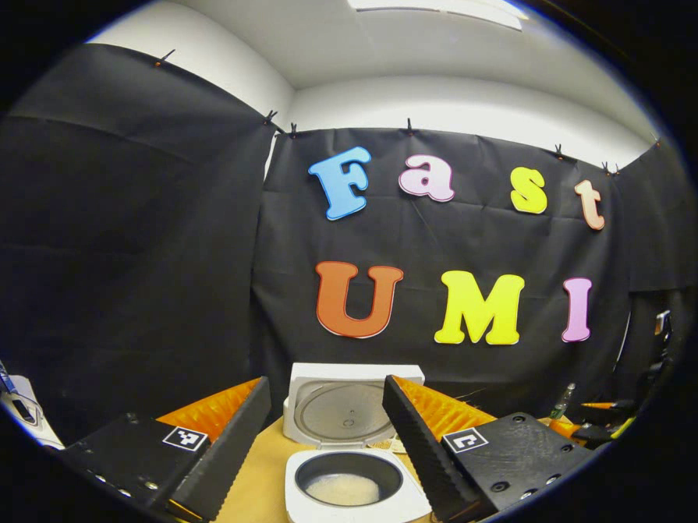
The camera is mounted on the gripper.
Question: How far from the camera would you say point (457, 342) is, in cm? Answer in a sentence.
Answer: In this image, the depth of point (457, 342) is roughly 78.0 centimetres.

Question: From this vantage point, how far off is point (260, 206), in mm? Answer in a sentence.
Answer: The distance between the lens and point (260, 206) is 958 millimetres.

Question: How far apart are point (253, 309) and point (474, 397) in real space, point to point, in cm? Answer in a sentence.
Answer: The segment joining point (253, 309) and point (474, 397) has a length of 92.9 centimetres.

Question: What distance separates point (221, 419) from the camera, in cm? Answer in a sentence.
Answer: From the lens, point (221, 419) is about 7.9 centimetres away.

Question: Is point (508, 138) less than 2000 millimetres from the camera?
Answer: yes

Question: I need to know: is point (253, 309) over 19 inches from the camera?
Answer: yes

